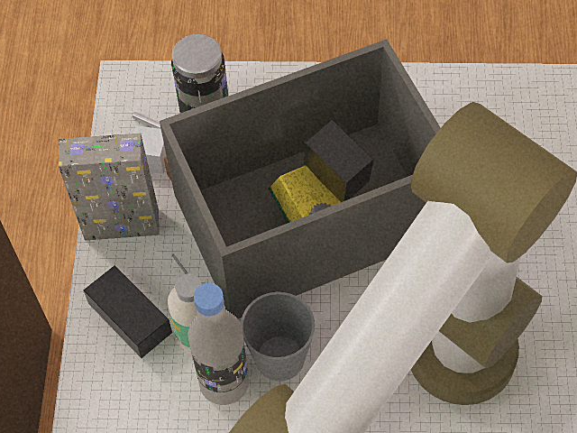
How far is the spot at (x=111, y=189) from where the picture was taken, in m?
It's about 1.41 m away.
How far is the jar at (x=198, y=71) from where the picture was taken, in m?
It's about 1.48 m away.
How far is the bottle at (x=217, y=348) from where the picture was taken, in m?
It's about 1.26 m away.
